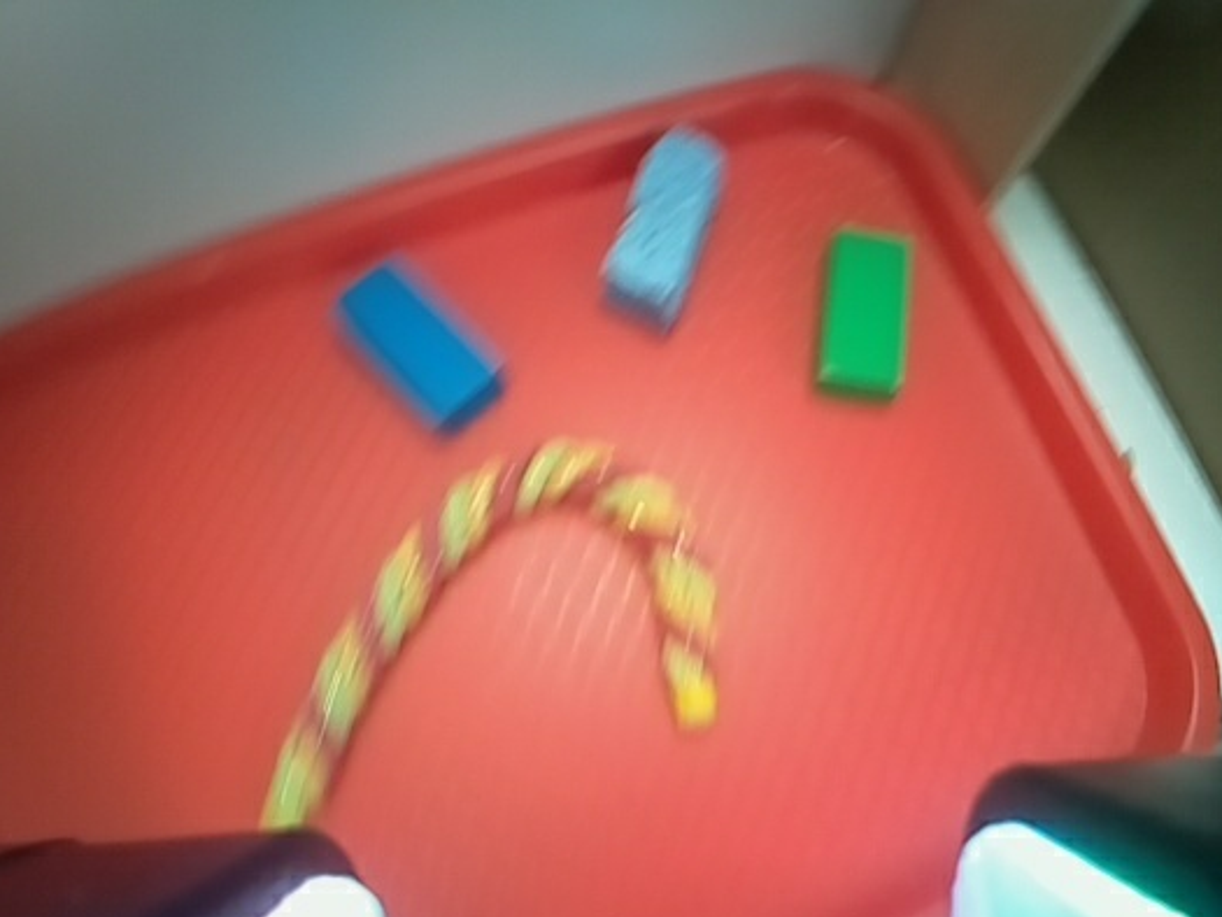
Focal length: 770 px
Edge to edge, how wide is the blue sponge, in cm?
2.8 cm
I need the width of the green block at pixel (x=867, y=310).
(1) 6.5 cm
(2) 3.1 cm
2
Determine the distance from the red tray at pixel (x=955, y=583) to the blue block at pixel (x=417, y=343).
(1) 40.5 cm
(2) 81.0 cm
(3) 20.3 cm
3
Work out how far the green block at pixel (x=867, y=310) is from the camera's viewpoint.
(1) 12.5 cm
(2) 27.0 cm
2
What distance is the red tray from the camera at?
(1) 9.1 cm
(2) 13.0 cm
(3) 26.7 cm
(4) 18.7 cm
3
